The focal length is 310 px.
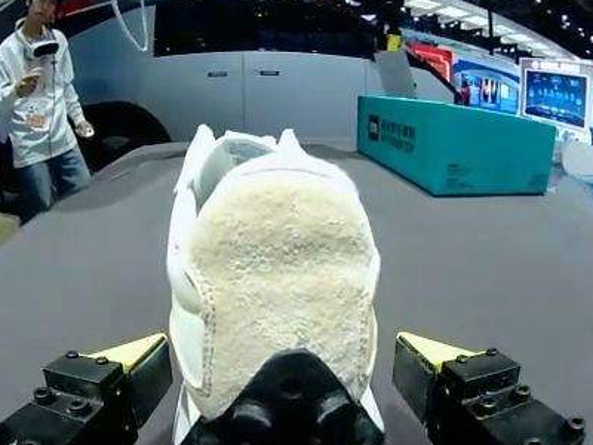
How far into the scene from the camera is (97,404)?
0.193 ft

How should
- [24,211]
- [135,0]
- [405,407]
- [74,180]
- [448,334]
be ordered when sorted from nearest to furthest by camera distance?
1. [405,407]
2. [448,334]
3. [24,211]
4. [74,180]
5. [135,0]

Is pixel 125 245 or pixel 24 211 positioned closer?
pixel 125 245

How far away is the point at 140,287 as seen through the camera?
0.743 feet

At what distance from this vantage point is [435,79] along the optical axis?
2648 millimetres

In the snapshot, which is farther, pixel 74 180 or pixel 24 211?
pixel 74 180

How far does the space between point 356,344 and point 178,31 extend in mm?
2777

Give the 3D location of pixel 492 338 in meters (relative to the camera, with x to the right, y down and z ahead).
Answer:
(0.133, 0.077, 0.170)

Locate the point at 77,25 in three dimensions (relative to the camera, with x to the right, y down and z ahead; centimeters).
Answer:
(-191.1, -176.9, 186.9)

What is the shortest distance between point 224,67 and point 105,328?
8.238ft

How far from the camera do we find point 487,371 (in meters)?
0.068

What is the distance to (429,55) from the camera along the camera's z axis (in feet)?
14.875

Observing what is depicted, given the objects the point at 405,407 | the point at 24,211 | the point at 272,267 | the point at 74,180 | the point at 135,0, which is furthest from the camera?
the point at 135,0

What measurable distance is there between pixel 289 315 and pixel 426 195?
43.8 cm

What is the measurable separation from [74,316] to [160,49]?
103.73 inches

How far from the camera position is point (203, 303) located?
68 mm

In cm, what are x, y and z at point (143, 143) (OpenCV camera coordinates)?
(-126.5, -66.6, 233.0)

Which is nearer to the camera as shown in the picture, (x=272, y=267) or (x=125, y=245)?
(x=272, y=267)

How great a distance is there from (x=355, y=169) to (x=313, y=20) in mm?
2392

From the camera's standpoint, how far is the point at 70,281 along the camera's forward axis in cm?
22.4

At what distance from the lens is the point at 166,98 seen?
2.258 m

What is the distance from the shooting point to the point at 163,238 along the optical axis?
12.15 inches

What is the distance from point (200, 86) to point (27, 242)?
2.330m
